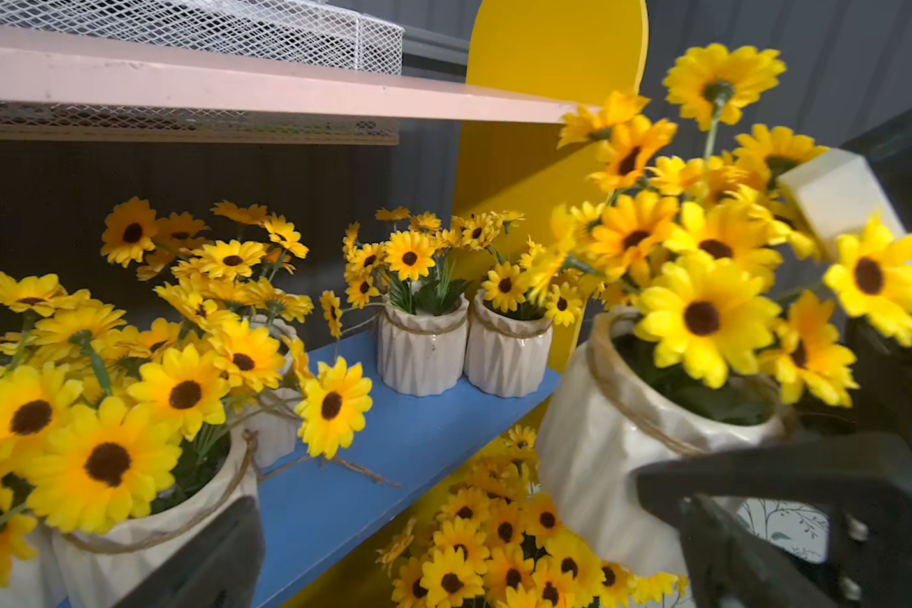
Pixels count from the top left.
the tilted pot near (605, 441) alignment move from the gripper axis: 4.9cm to the right; 3.4cm down
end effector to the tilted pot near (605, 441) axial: 5.1cm
